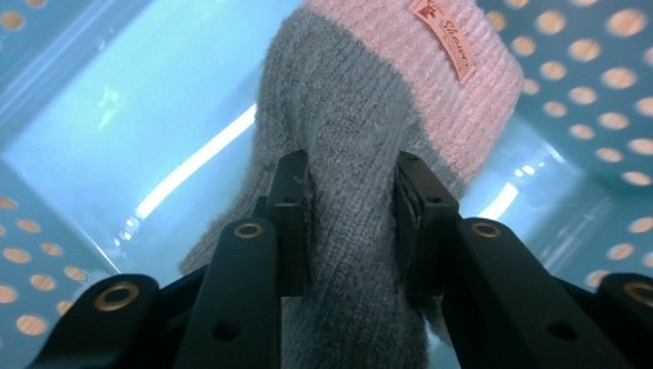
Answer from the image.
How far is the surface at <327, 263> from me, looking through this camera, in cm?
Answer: 8.8 cm
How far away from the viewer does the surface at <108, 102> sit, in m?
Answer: 0.172 m
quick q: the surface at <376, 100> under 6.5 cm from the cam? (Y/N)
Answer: N
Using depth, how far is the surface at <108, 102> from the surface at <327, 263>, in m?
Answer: 0.155 m
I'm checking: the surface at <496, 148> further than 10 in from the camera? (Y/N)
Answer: N
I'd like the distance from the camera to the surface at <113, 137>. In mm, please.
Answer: 171 mm
